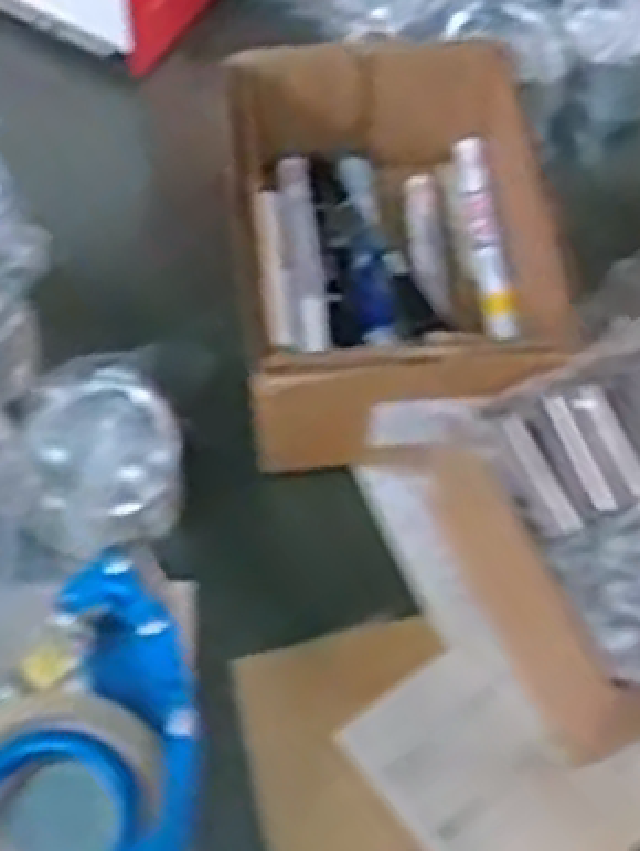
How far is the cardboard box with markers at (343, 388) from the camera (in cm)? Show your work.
Opposite edges: (340, 44), (340, 469)
Real size: about 21.5 cm
Size in the image = 469 - 44 = 425 px
Focal length: about 1410 px
Distance = focal length * real size / size in the image = 1410 * 21.5 / 425 = 71.3 cm
